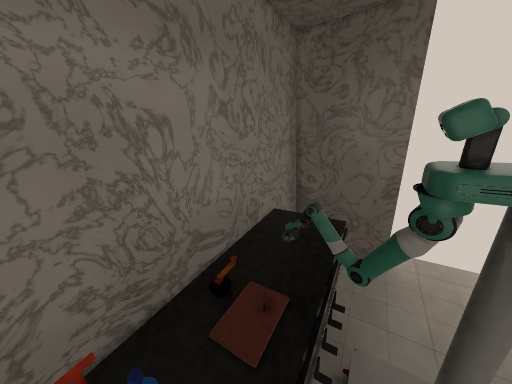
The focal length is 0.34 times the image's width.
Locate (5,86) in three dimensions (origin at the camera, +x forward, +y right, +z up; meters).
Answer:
(0.531, -0.698, 0.294)

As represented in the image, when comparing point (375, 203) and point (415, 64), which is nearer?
point (415, 64)

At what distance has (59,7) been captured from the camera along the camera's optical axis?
59.8 centimetres

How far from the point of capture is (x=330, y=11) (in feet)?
5.780

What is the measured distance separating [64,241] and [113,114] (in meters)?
0.502

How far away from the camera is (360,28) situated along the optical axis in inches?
71.85

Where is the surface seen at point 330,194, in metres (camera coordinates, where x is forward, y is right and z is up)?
(2.499, 0.978, -0.033)

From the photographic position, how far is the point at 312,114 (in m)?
2.295

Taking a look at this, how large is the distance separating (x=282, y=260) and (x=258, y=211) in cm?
67.8

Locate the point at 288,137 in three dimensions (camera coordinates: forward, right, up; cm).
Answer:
(226.7, 38.7, 64.9)

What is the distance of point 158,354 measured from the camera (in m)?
0.778

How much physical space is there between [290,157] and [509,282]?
1993mm

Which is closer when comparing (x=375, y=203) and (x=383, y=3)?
(x=383, y=3)

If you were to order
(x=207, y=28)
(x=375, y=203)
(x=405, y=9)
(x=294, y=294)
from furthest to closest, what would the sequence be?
(x=375, y=203) > (x=405, y=9) > (x=207, y=28) > (x=294, y=294)

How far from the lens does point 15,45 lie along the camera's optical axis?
0.537 meters

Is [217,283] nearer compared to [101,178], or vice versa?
[101,178]

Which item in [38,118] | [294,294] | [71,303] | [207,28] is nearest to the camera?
[38,118]

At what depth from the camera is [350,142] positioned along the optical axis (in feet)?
7.161

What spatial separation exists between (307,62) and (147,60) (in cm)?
190.0

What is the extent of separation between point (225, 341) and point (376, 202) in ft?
7.159

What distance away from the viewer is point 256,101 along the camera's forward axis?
159.8cm

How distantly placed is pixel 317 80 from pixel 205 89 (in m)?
1.571

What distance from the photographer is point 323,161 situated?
2408mm
